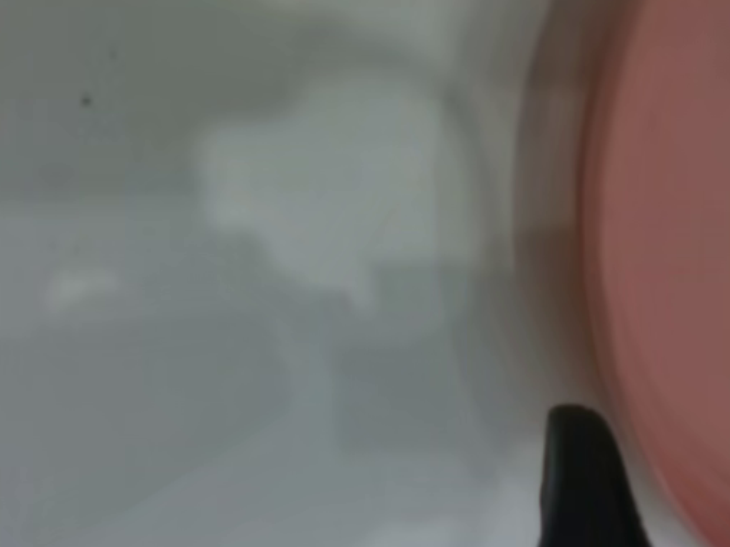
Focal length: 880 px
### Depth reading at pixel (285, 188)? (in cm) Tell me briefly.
Its depth is about 18.1 centimeters.

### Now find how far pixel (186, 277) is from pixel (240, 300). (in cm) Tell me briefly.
It comes to 1.2 centimeters.

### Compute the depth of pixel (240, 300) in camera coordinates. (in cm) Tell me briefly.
Roughly 18.1 centimeters from the viewpoint.

